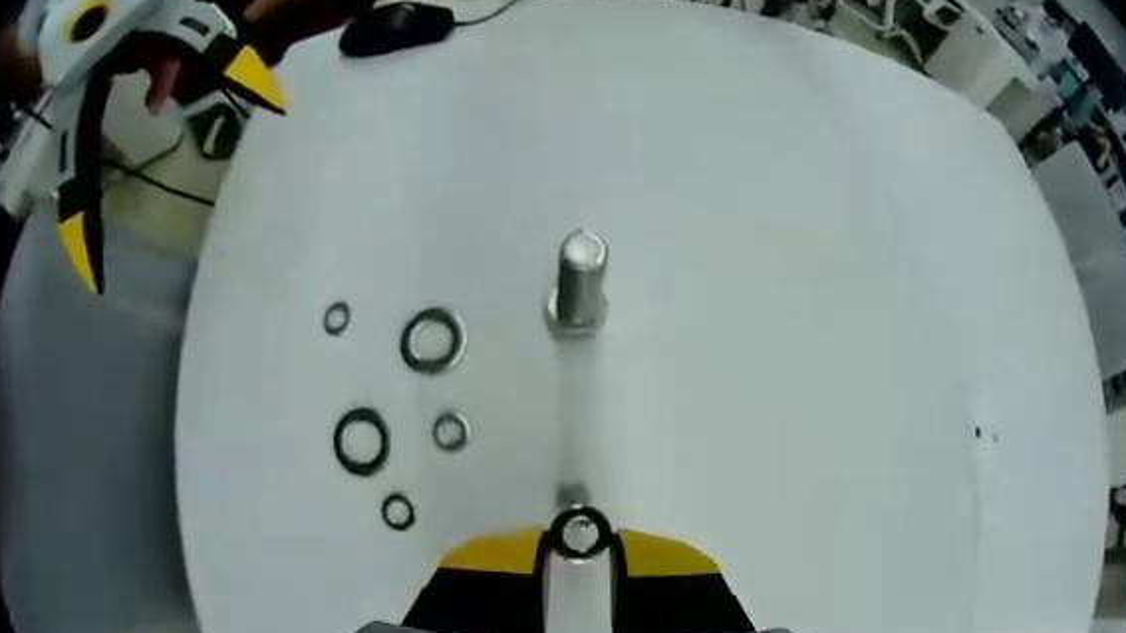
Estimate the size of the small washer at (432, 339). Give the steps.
True span: about 3.4 cm
Edges: (432, 308), (432, 374)
Span in the image = 374 - 308 = 66 px
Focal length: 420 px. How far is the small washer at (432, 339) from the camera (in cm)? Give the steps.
Distance = focal length * true span / span in the image = 420 * 3.4 / 66 = 21.6 cm
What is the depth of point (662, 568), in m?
0.082
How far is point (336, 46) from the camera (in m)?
0.286
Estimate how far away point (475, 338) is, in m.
0.210
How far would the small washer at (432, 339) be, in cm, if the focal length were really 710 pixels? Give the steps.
Distance = focal length * true span / span in the image = 710 * 3.4 / 66 = 36.6 cm
